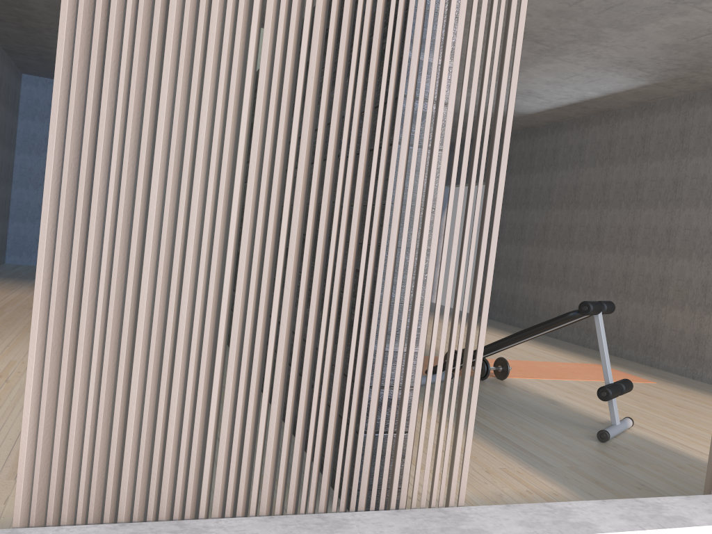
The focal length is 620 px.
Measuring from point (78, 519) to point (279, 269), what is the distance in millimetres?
702

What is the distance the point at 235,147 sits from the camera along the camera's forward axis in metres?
1.44

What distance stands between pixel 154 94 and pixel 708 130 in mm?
6024

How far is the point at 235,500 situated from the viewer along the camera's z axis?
150cm

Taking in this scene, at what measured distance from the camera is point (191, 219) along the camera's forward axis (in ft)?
4.54

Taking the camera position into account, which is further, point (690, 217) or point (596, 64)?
point (690, 217)

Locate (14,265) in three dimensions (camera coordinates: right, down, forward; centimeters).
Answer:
(-490, -1, 884)

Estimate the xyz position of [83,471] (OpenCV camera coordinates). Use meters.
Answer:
(-0.60, 0.45, 1.35)

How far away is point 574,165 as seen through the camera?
766 centimetres

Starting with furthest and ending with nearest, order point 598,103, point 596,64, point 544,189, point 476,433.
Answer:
point 544,189 → point 598,103 → point 596,64 → point 476,433

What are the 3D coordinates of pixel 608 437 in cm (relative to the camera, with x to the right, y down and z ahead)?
(136, 92, 333)

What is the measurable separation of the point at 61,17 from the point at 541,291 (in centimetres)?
746

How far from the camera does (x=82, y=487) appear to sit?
1349mm

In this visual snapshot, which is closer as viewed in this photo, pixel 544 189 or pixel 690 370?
pixel 690 370

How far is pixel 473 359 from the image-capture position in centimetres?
411

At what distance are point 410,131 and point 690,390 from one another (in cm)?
475

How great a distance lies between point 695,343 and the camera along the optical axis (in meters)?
5.82

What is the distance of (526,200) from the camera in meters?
8.53

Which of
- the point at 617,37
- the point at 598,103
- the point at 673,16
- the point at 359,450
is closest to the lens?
the point at 359,450

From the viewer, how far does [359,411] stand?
2139 millimetres

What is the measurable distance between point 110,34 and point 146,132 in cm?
21

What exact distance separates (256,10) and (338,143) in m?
0.35

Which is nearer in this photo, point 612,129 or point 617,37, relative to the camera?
point 617,37
